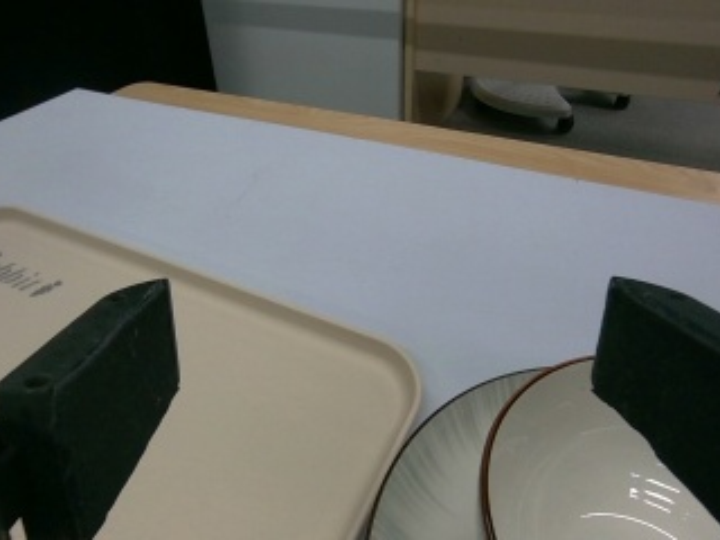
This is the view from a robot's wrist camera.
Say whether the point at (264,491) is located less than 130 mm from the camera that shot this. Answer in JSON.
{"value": false}
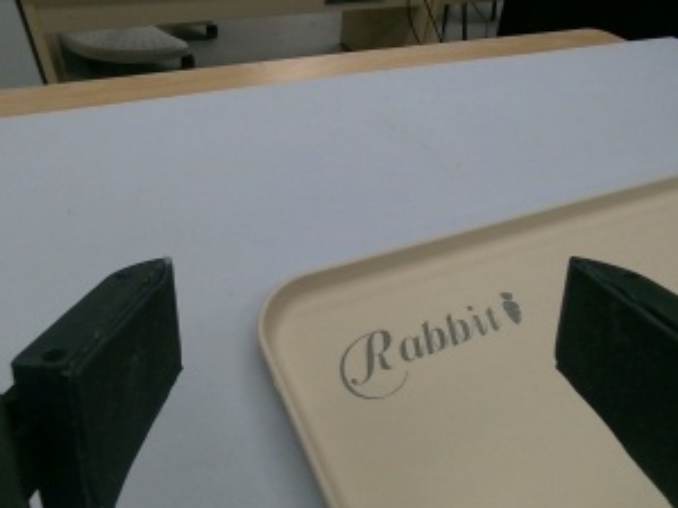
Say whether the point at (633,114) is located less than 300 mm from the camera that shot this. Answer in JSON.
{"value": false}
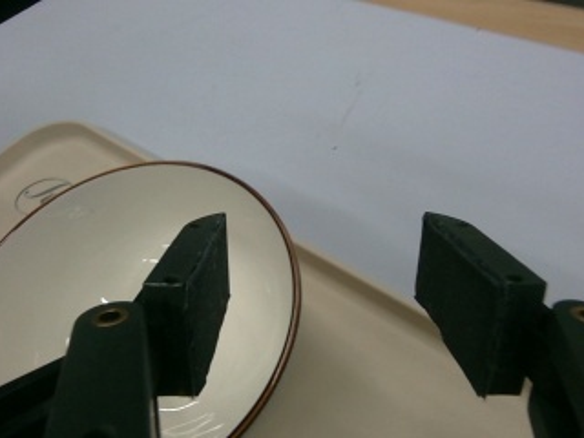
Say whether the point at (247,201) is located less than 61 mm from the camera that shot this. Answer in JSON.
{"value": false}
